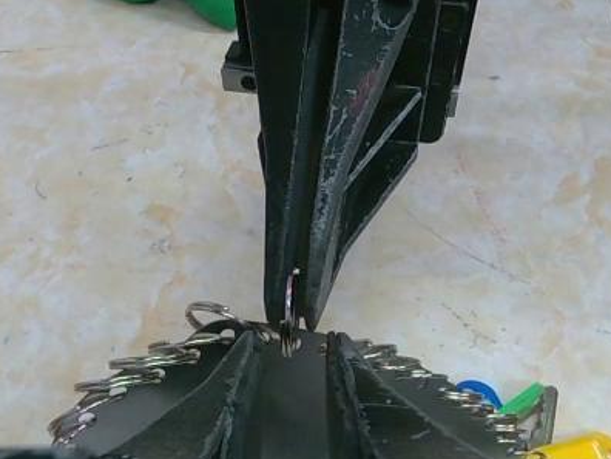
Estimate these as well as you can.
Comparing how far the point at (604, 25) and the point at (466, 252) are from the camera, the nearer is the point at (466, 252).
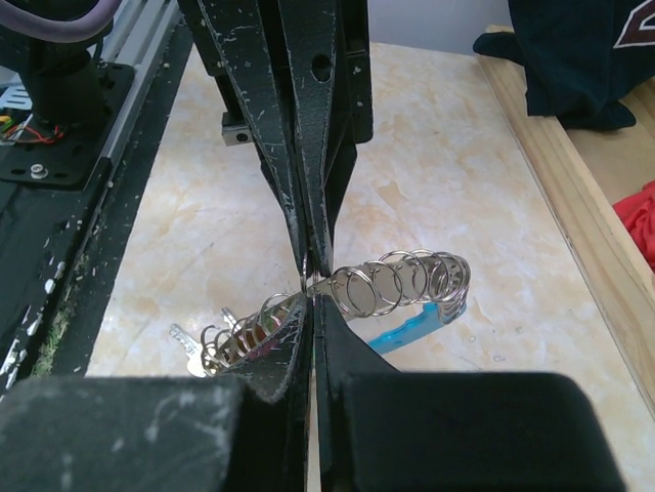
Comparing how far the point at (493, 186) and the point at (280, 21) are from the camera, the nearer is the point at (280, 21).
